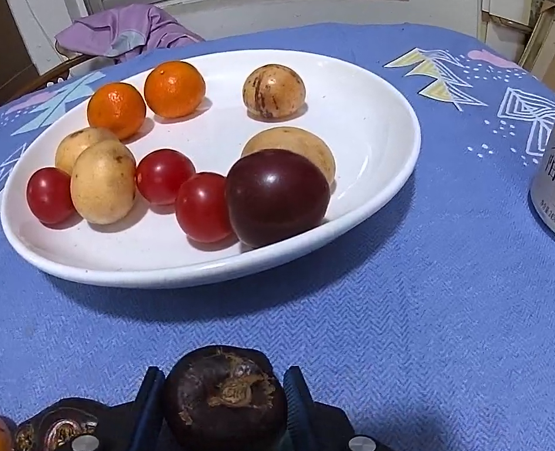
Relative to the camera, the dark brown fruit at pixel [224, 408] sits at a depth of 3.7 inches.
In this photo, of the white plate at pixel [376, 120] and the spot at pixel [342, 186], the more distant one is the white plate at pixel [376, 120].
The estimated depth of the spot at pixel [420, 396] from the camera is 4.6 inches.
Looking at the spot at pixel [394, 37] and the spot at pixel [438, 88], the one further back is the spot at pixel [394, 37].
